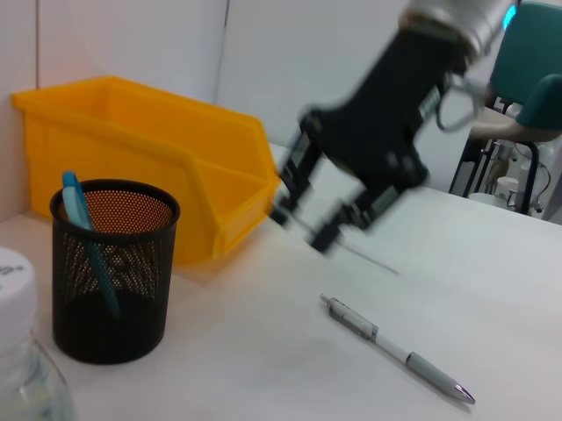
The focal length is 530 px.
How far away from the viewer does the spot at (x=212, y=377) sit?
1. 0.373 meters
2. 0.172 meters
1
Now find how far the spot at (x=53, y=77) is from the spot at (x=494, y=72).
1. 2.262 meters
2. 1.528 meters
2
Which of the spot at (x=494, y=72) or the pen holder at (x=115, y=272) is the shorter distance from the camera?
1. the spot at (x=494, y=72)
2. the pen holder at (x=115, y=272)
2
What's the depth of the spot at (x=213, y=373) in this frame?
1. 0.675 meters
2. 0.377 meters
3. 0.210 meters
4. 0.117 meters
2
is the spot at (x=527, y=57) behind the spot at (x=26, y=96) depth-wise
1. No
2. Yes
2
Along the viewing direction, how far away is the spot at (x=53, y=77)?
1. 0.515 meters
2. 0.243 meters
1
